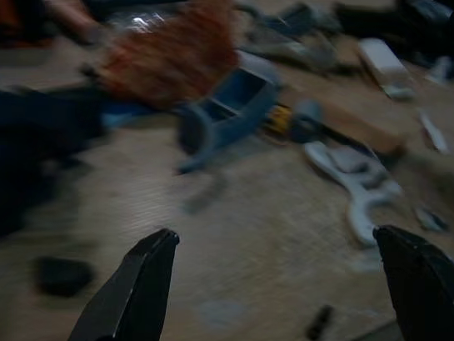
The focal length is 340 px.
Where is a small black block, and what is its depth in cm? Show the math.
Location: (59, 277)
Edges: (34, 274), (90, 280)
Size in the image = sqrt((90 - 34)^2 + (280 - 274)^2) = 56 px
Actual size: about 3.0 cm
Distance = focal length * actual size / size in the image = 340 * 3.0 / 56 = 18.2 cm
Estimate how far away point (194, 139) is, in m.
0.27
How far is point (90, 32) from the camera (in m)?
0.43
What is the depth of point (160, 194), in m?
0.24
